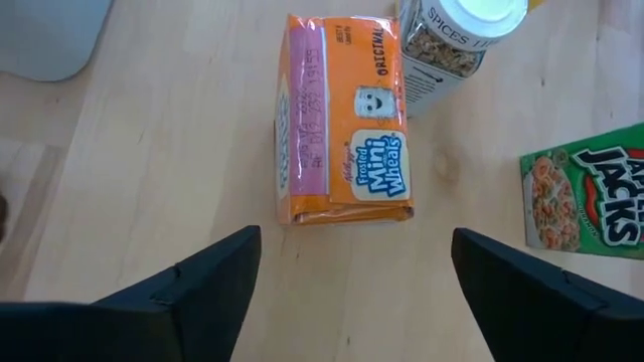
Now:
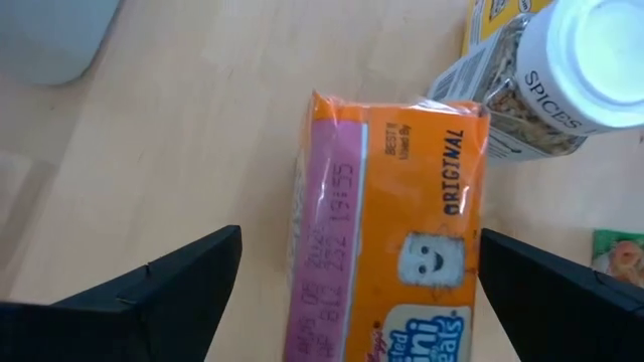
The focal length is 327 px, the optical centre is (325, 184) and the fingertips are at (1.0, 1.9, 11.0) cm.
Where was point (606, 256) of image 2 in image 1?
[530, 174]
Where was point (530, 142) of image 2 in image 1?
[446, 67]
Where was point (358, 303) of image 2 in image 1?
[333, 130]
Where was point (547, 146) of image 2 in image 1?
[457, 68]
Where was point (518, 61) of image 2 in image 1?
[422, 4]
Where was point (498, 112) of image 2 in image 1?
[418, 47]
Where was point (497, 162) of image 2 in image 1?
[430, 96]
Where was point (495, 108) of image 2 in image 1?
[416, 44]
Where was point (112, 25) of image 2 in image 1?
[105, 26]
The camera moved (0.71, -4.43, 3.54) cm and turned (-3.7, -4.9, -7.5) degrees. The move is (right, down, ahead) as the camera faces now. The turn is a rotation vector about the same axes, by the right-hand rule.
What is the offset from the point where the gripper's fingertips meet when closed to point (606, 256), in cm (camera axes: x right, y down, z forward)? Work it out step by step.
Match in image 1: (530, 174)
Lens distortion: small
Corrected for the turn = (530, 174) rotated by (3.7, 4.9, 7.5) degrees = (572, 182)
Parallax in y = 182 - 256 = -74 px
Pixels from centre = 182 - 184 = -2 px
Depth = (focal length * move down - pixels from centre * move ahead) / parallax = (327 * (-4.43) - (-2) * 3.54) / (-74) = (-1448.61 - (-7.08)) / (-74) = -1441.53 / (-74) = 19.5 cm
Right of the camera ≈ 17.0 cm
Down from the camera ≈ 4.4 cm
Offset = (right, down, depth) - fingertips = (17.0, 4.4, 19.5) - (1.0, 1.9, 11.0) = (16.0, 2.5, 8.5) cm
If I closed now, would that point be between the fingertips? no
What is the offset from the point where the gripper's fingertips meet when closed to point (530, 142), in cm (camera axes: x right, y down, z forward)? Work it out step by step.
Match in image 1: (446, 67)
Lens distortion: small
Corrected for the turn = (446, 67) rotated by (3.7, 4.9, 7.5) degrees = (499, 57)
Parallax in y = 57 - 142 = -85 px
Pixels from centre = 57 - 184 = -127 px
Depth = (focal length * move down - pixels from centre * move ahead) / parallax = (327 * (-4.43) - (-127) * 3.54) / (-85) = (-1448.61 - (-449.58)) / (-85) = -999.03 / (-85) = 11.8 cm
Right of the camera = (x - centre x) * depth / focal length = (530 - 325) * 11.8 / 327 = 7.4 cm
Down from the camera = (y - centre y) * depth / focal length = (142 - 184) * 11.8 / 327 = -1.5 cm
Offset = (right, down, depth) - fingertips = (7.4, -1.5, 11.8) - (1.0, 1.9, 11.0) = (6.4, -3.4, 0.8) cm
If I closed now, would that point be between the fingertips? no
